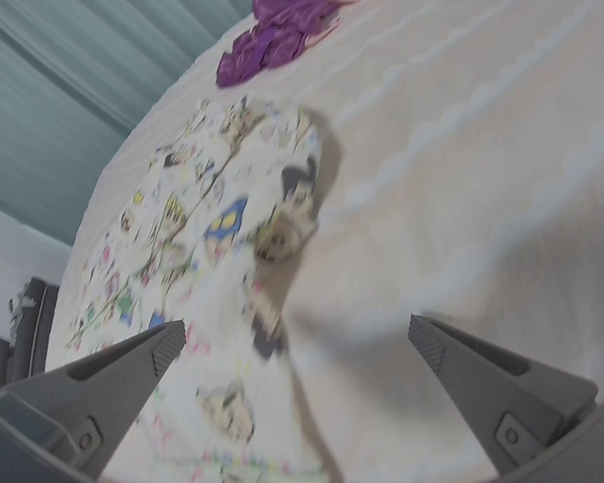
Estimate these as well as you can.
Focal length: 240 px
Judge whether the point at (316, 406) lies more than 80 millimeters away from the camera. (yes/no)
yes
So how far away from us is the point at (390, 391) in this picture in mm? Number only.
101
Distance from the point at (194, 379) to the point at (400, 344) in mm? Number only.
130
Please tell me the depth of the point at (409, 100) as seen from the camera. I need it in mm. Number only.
154
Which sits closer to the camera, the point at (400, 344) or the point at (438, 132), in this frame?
point at (400, 344)
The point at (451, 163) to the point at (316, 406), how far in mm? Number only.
152
